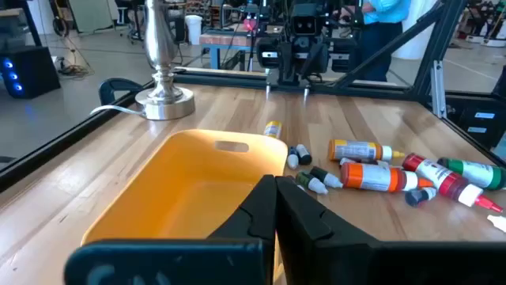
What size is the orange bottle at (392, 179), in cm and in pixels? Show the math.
Real size ≈ 12.8 cm
Edges: (341, 174), (432, 183)
Apparent size = sqrt((432 - 341)^2 + (183 - 174)^2) = 91 px
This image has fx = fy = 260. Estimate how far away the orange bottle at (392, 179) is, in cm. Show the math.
Distance = focal length * real size / apparent size = 260 * 12.8 / 91 = 36.6 cm
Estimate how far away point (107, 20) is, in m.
5.018
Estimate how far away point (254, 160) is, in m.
0.335
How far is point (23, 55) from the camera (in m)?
2.883
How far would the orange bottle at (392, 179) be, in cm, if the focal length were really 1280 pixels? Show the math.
Distance = focal length * real size / apparent size = 1280 * 12.8 / 91 = 180.0 cm
